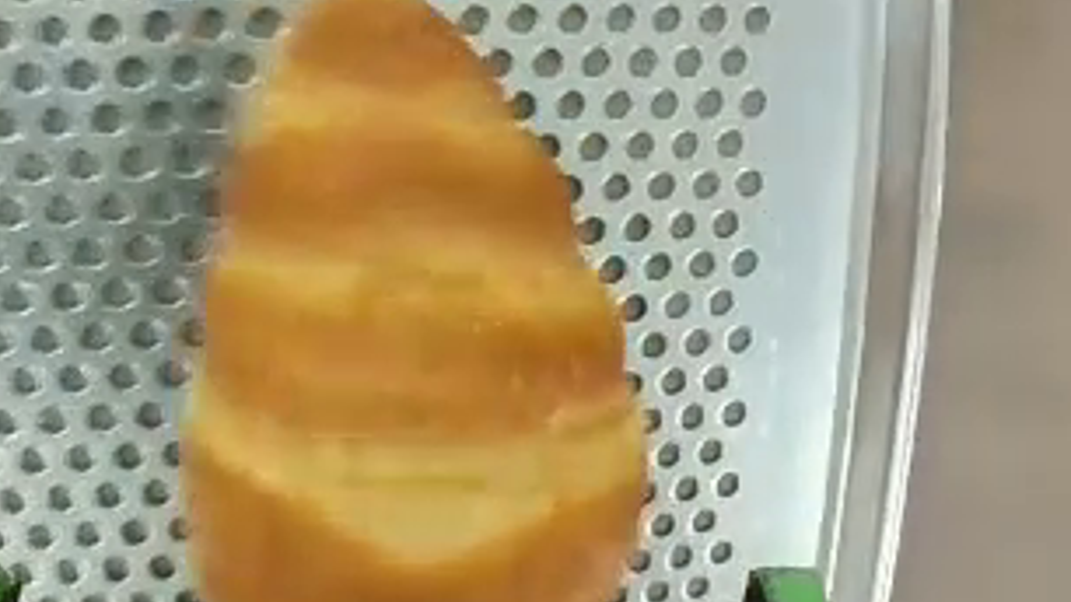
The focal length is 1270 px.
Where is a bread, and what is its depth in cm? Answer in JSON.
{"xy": [418, 449], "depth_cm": 16.0}
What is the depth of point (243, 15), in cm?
19.0
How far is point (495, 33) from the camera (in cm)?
19.6
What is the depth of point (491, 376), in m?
0.163
